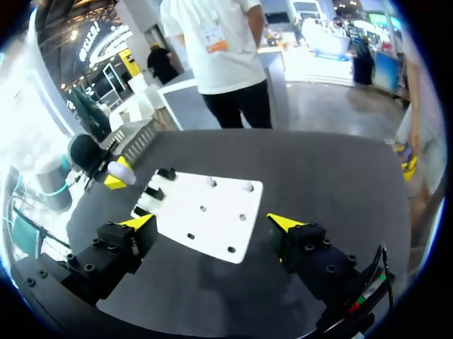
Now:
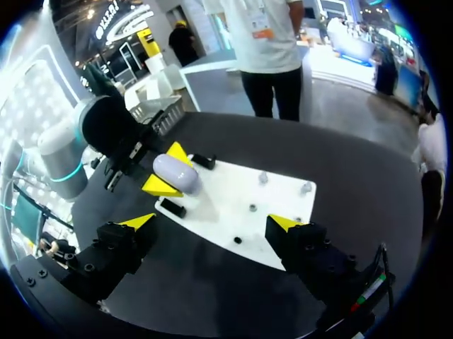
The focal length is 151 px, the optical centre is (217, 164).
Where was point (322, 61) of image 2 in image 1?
[298, 63]
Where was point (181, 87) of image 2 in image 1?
[161, 106]
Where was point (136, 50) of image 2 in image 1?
[119, 71]
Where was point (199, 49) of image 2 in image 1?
[177, 66]
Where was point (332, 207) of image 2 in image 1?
[279, 203]
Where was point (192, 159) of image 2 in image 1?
[158, 173]
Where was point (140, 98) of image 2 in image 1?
[124, 120]
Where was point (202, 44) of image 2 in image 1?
[179, 61]
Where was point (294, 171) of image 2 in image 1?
[241, 174]
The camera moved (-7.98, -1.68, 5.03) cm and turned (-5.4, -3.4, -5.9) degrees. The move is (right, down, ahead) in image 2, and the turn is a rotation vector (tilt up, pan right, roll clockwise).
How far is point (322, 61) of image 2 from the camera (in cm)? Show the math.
Match in image 1: (298, 63)
Lens distortion: too large to triangulate
Depth ≈ 172.2 cm
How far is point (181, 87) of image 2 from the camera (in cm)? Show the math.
Match in image 1: (161, 106)
Lens distortion: too large to triangulate
Depth ≈ 202.9 cm
